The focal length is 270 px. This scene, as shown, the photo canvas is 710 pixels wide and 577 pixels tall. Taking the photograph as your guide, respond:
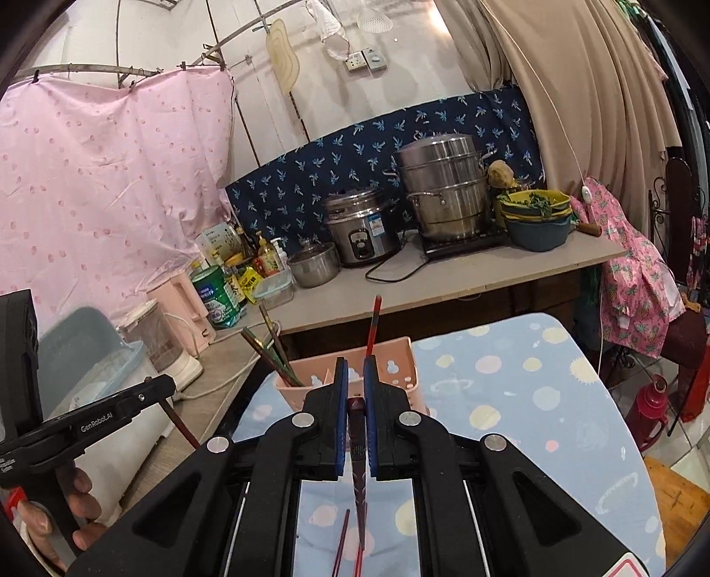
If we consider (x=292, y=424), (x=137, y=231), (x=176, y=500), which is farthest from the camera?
(x=137, y=231)

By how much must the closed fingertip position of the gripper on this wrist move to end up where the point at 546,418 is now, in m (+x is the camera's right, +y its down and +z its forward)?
(0.267, 0.134, 0.164)

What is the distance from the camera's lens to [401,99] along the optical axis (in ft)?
3.26

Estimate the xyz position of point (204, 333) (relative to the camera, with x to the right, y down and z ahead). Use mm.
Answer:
(-467, 108, 751)

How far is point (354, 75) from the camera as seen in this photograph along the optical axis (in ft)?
3.14

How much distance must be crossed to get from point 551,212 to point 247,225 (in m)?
1.29

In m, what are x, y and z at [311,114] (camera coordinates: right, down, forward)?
(-0.211, -0.862, 1.069)

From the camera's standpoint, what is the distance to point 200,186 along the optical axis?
988 mm

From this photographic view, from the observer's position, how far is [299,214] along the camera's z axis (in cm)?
123.1

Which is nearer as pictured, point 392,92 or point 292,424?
point 292,424

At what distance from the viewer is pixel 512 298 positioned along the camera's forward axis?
749 mm

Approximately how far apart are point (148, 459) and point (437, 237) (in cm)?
97.5

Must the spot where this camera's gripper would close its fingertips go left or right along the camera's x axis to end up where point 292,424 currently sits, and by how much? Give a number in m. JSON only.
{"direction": "left", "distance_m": 0.019}

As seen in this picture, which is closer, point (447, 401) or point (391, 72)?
point (447, 401)

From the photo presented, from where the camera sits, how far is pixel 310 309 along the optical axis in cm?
81.7

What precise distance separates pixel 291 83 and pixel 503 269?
99.8cm

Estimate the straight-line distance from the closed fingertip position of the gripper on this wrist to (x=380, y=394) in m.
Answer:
0.04

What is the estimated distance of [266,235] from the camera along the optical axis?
131.7 cm

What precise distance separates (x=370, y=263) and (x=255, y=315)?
1.469 ft

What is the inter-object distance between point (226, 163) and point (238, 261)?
51.7 centimetres

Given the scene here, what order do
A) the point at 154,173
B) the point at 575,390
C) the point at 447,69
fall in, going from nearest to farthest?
the point at 575,390
the point at 154,173
the point at 447,69

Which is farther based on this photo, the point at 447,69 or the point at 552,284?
the point at 447,69

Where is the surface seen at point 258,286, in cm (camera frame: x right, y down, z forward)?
(-36.6, -4.2, 97.7)

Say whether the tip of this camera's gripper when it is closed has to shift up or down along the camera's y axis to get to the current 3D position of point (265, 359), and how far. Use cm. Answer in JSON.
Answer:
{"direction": "down", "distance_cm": 4.8}

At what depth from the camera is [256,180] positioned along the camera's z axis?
3.775 ft

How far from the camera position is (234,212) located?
4.110ft

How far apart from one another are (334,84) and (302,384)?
126.4cm
